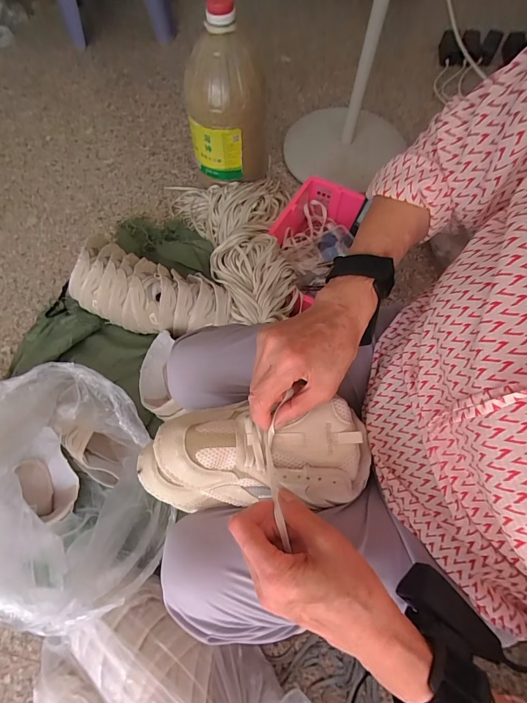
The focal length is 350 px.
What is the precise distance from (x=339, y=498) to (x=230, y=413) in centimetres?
13.9

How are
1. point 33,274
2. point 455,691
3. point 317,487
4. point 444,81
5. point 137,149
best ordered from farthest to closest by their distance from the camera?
point 444,81 → point 137,149 → point 33,274 → point 317,487 → point 455,691

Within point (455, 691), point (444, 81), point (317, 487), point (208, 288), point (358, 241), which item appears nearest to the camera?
point (455, 691)

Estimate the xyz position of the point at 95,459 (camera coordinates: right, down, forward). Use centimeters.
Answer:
(-33.5, 21.7, 67.1)

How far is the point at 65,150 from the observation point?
111.7cm

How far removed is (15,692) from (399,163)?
1022 millimetres

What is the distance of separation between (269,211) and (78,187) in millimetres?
600

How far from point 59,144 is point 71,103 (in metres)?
0.196

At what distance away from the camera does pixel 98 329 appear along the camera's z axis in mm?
870

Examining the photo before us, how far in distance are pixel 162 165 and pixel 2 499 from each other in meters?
1.089

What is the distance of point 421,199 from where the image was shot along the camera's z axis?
356mm

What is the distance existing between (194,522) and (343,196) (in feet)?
3.227

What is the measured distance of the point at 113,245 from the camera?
893 millimetres

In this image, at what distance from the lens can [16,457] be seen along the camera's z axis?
0.583 m

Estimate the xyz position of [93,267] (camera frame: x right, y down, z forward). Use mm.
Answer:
(-392, -189, 805)

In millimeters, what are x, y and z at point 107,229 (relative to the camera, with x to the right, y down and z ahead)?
(-464, -355, 1042)

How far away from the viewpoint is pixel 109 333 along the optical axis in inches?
34.39

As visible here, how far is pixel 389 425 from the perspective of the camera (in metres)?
0.360

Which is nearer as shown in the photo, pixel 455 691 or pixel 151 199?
pixel 455 691

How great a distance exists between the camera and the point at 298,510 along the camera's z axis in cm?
29.0

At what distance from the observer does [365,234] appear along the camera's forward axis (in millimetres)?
361

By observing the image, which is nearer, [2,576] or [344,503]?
[344,503]

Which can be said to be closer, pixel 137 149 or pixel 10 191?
pixel 10 191
